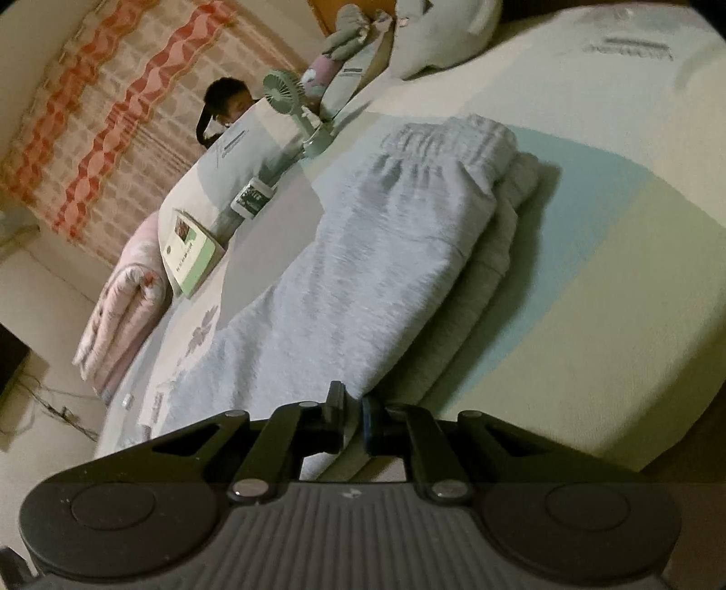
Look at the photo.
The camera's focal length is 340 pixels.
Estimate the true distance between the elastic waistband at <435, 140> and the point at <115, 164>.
283.9 cm.

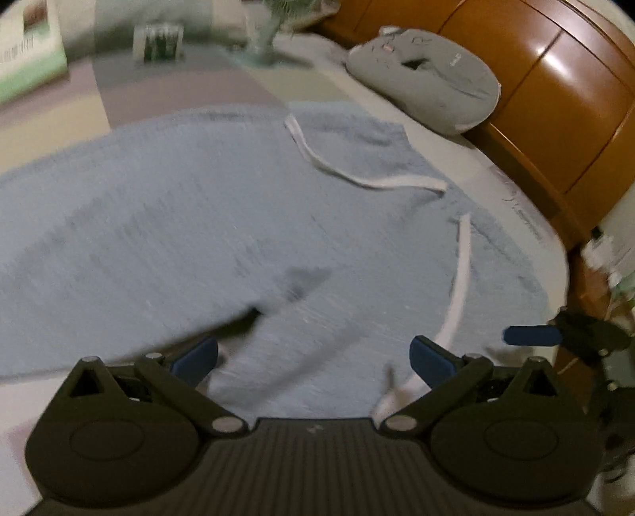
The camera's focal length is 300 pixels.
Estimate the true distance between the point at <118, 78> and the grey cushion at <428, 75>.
60.6 cm.

